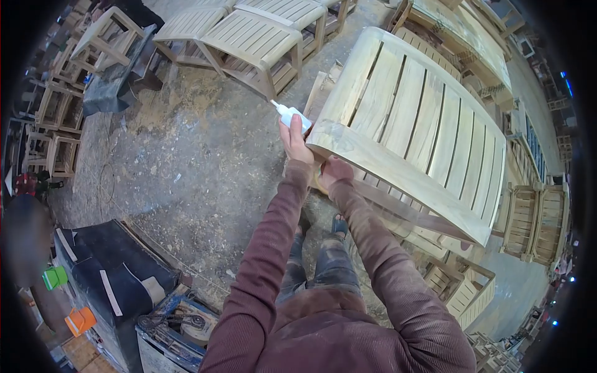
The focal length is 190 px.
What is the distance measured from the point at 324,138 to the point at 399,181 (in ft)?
0.44

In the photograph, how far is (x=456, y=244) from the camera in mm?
707

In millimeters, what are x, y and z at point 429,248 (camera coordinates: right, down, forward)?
(679, 296, 735)

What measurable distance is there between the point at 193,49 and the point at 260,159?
1.04 metres

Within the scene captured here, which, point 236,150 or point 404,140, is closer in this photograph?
point 404,140

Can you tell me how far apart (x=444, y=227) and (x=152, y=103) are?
1.99 m

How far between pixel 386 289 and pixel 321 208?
932 millimetres

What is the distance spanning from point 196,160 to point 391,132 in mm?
1232

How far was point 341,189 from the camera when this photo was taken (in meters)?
0.42

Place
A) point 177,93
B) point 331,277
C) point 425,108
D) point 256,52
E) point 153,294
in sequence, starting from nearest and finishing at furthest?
1. point 425,108
2. point 331,277
3. point 256,52
4. point 153,294
5. point 177,93

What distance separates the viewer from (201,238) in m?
1.21

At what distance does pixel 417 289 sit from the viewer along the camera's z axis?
19.4cm

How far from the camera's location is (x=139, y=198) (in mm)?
1212

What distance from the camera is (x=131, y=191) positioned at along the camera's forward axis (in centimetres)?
122.1

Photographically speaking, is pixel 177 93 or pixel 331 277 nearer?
pixel 331 277

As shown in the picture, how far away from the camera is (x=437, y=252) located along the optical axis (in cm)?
73.9

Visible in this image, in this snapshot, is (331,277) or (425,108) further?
(331,277)

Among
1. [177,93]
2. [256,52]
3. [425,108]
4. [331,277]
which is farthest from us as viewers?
[177,93]

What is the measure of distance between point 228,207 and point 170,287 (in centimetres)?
75.1

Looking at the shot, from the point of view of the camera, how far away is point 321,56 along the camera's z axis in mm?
1181

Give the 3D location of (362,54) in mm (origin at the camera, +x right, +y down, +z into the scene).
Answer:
(126, -242, 266)

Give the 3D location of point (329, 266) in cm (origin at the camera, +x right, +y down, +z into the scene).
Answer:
(11.5, 24.1, 54.9)

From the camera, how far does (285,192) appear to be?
0.31m
